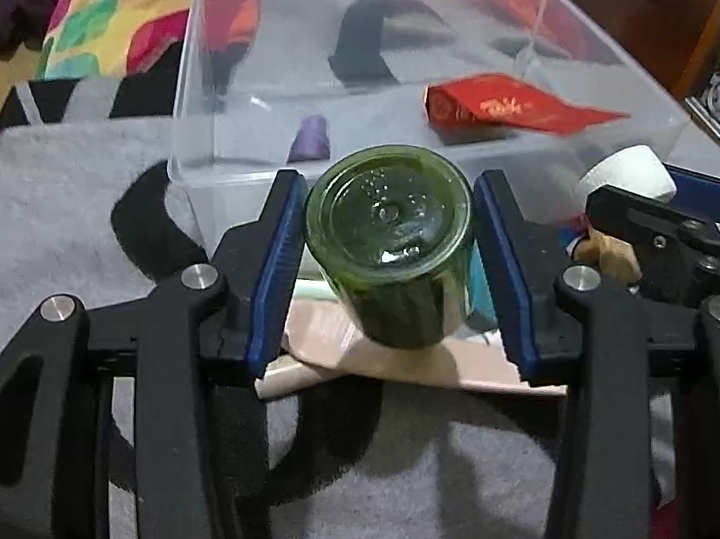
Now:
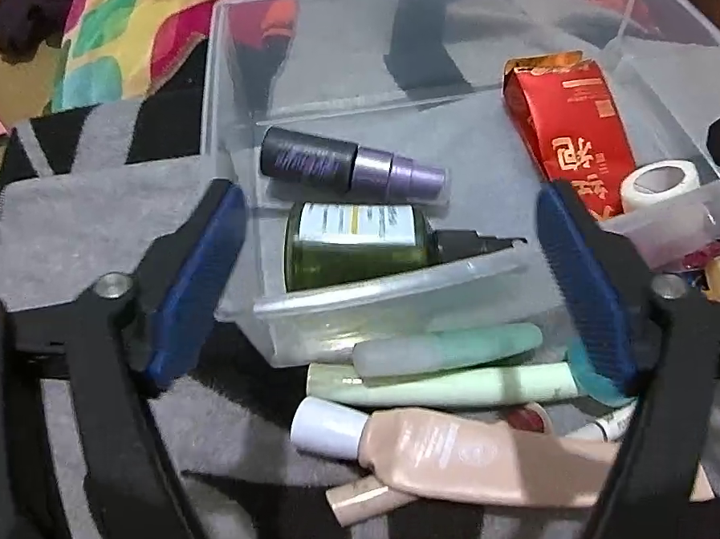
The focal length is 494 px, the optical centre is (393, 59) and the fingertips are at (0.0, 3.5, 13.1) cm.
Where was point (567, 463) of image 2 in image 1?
[453, 354]
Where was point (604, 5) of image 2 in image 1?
[516, 22]
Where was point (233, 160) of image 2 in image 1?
[197, 121]
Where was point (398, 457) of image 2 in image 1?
[308, 336]
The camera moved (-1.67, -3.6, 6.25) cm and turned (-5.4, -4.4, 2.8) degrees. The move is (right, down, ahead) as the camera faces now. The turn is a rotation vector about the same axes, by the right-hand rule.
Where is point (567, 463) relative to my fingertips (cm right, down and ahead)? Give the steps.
In image 1: (453, 354)
Lens distortion: too large to triangulate
Depth by eye ≈ 11.4 cm
Right of the camera ≈ 5.7 cm
Down from the camera ≈ 13.3 cm
From the fingertips = (right, down, depth) − fingertips = (5.7, 13.3, 11.4) − (0.0, 3.5, 13.1) = (5.7, 9.8, -1.7) cm
Would the fingertips close on that exact spot? no
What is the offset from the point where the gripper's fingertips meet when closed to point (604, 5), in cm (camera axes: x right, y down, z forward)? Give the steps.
In image 1: (516, 22)
Lens distortion: too large to triangulate
Depth by eye ≈ 29.4 cm
Right of the camera ≈ 13.5 cm
Down from the camera ≈ -3.5 cm
From the fingertips = (right, down, depth) − fingertips = (13.5, -3.5, 29.4) − (0.0, 3.5, 13.1) = (13.5, -7.0, 16.3) cm
Would the fingertips close on that exact spot? no
